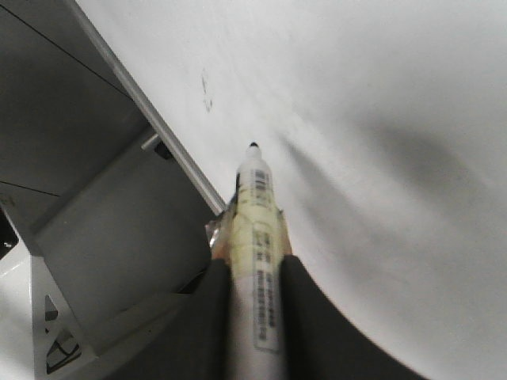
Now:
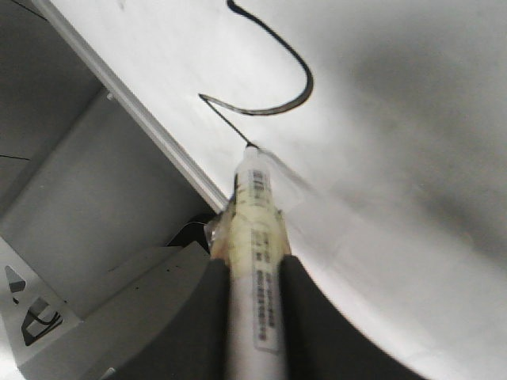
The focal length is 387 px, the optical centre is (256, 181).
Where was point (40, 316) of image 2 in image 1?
[62, 346]
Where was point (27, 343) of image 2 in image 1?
[48, 372]
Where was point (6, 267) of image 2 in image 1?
[46, 296]
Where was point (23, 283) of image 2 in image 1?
[56, 312]
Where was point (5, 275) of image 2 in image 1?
[44, 303]
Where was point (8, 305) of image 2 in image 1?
[40, 333]
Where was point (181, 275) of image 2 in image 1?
hidden
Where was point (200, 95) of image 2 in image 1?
hidden
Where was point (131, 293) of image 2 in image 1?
[144, 335]
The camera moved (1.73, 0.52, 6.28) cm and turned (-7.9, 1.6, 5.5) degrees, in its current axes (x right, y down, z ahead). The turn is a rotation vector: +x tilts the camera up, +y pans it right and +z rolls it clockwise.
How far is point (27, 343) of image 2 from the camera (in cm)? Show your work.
Match in image 1: (48, 372)
Lens distortion: small
With the camera's turn undone = (48, 372) rotated by (7.9, -1.6, -5.5) degrees = (63, 330)
Disparity in x = 63 - 27 = 36 px
Pixels from centre = 63 - 256 = -193 px
Depth = (focal length * move right - pixels from centre * move ahead) / disparity = (387 * 1.73 - (-193) * 6.28) / 36 = (669.51 - (-1212.04)) / 36 = 1881.55 / 36 = 52.3 cm
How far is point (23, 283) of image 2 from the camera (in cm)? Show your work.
Match in image 1: (56, 312)
Lens distortion: small
With the camera's turn undone = (56, 312) rotated by (7.9, -1.6, -5.5) degrees = (61, 275)
Disparity in x = 61 - 23 = 38 px
Pixels from centre = 61 - 256 = -195 px
Depth = (focal length * move right - pixels from centre * move ahead) / disparity = (387 * 1.73 - (-195) * 6.28) / 38 = (669.51 - (-1224.6)) / 38 = 1894.11 / 38 = 49.8 cm
